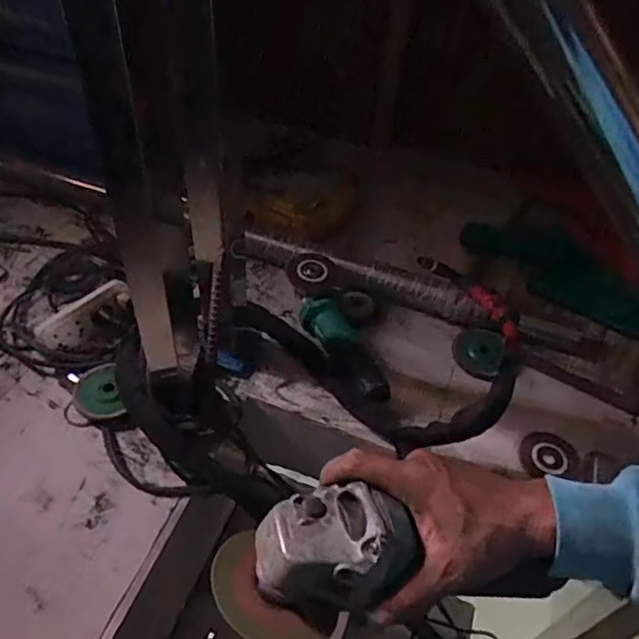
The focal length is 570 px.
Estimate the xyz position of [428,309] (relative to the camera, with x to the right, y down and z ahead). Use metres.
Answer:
(0.193, -0.018, 1.014)

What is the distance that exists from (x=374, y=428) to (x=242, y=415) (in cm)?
20.0

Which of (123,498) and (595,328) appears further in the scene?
(595,328)

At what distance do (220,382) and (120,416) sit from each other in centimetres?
15.3

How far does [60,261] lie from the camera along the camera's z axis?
1.06 m

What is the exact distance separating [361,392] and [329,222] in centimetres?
55.0

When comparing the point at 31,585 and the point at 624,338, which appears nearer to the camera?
the point at 31,585

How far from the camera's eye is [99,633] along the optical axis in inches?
25.29

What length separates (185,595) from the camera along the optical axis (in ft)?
2.45

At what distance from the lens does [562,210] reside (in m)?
1.16

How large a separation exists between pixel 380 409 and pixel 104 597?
433mm

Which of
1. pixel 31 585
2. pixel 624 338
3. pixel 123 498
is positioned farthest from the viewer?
pixel 624 338

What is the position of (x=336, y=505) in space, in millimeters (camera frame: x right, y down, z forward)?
(11, 126, 387)

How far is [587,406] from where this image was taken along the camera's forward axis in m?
0.92

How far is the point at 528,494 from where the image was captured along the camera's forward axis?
1.278ft

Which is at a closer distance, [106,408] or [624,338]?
[106,408]

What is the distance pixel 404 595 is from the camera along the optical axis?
36.3cm

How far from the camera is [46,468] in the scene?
0.77 metres

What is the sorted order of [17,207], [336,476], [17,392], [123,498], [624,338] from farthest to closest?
[17,207]
[624,338]
[17,392]
[123,498]
[336,476]

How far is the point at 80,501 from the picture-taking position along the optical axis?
2.442 ft

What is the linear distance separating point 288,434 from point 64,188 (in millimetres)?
770

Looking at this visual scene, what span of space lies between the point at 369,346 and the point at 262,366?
7.08 inches

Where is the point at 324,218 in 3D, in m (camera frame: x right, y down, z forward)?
(0.012, -0.230, 1.300)
